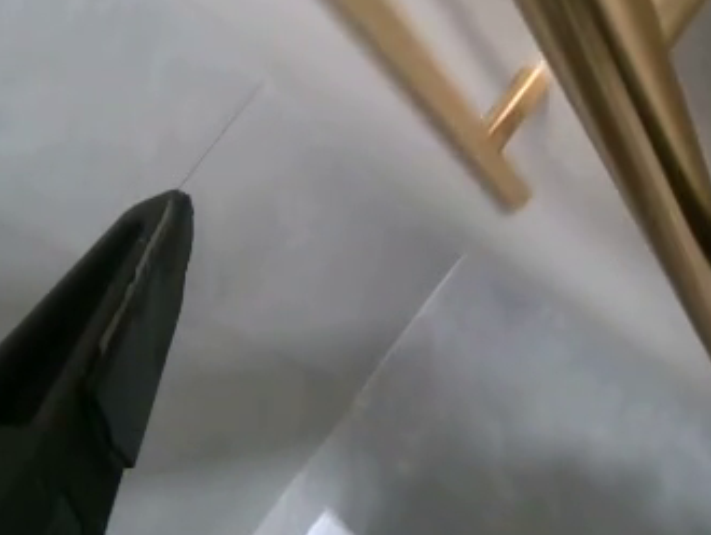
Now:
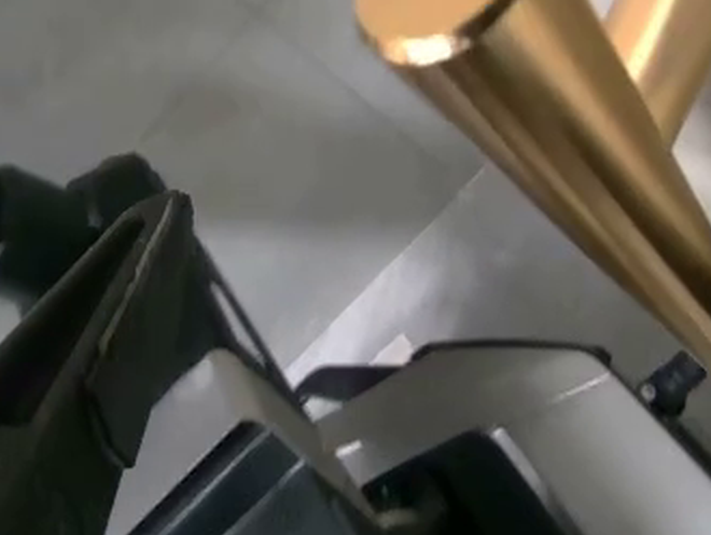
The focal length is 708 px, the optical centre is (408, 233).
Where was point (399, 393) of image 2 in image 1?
out of view
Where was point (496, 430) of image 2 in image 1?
out of view
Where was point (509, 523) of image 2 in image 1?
out of view
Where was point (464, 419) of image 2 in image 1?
out of view
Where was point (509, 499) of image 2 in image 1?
out of view
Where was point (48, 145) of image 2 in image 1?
out of view
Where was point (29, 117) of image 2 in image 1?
out of view
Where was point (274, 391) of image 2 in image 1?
out of view
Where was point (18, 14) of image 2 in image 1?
out of view
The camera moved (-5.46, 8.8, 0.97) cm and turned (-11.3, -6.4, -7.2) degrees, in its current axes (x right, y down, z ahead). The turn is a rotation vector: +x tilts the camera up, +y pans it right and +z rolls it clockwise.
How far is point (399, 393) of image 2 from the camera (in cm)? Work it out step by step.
In image 1: out of view, so can't triangulate
Depth by eye ~ 68.2 cm
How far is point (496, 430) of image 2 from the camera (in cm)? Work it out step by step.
In image 1: out of view, so can't triangulate
Depth by eye ~ 60.9 cm
